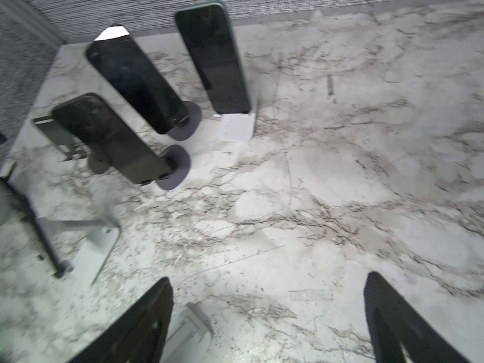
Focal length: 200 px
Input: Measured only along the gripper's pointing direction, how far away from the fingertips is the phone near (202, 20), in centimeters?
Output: 23.1
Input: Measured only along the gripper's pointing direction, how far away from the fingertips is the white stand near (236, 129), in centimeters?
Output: 30.1
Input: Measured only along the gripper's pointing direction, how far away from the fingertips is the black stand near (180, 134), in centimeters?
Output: 34.0
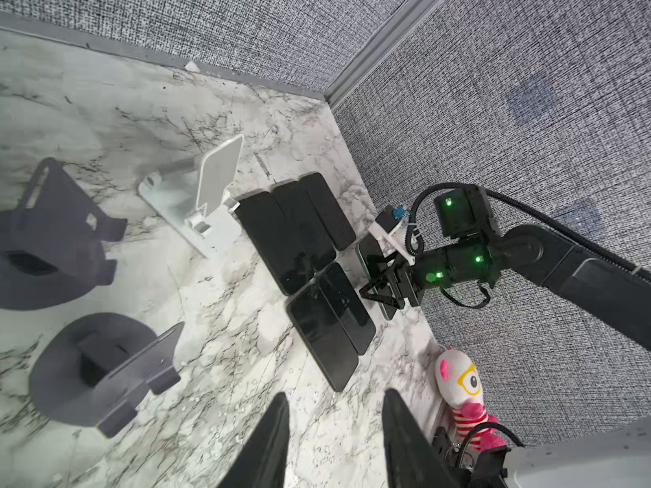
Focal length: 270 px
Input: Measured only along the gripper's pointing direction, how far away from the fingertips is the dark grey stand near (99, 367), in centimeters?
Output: 8.8
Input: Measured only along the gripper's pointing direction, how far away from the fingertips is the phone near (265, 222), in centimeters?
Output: 31.9
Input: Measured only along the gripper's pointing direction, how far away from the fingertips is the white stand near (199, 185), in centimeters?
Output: 19.6
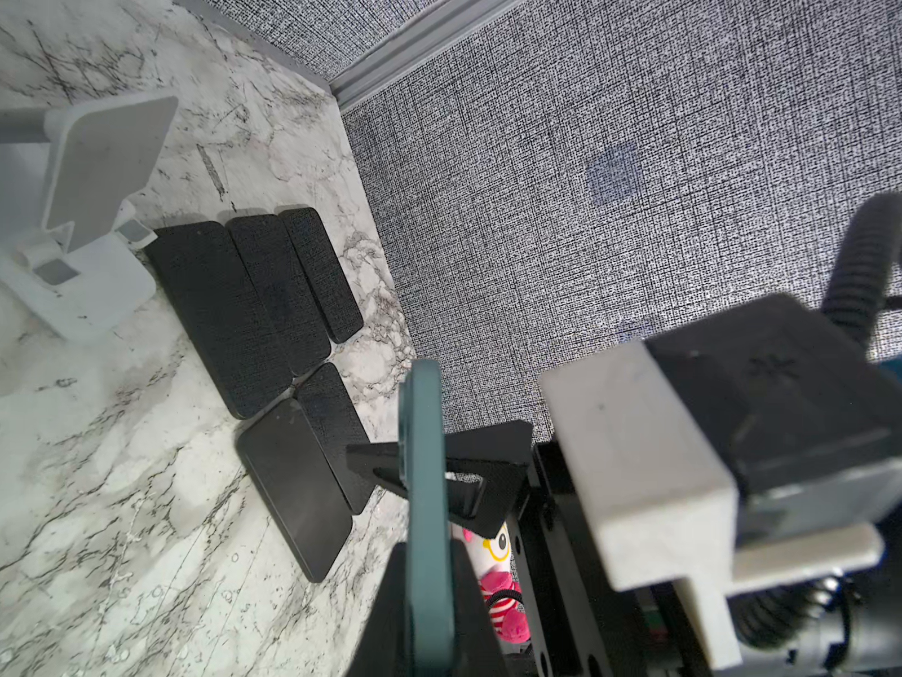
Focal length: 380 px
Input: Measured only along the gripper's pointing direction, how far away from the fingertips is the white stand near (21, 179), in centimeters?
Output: 16.4
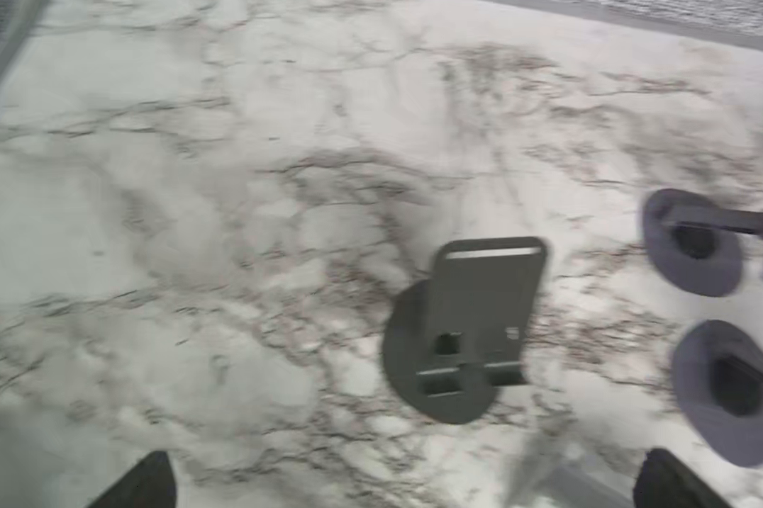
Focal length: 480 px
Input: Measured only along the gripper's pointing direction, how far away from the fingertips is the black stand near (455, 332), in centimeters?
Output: 12.6
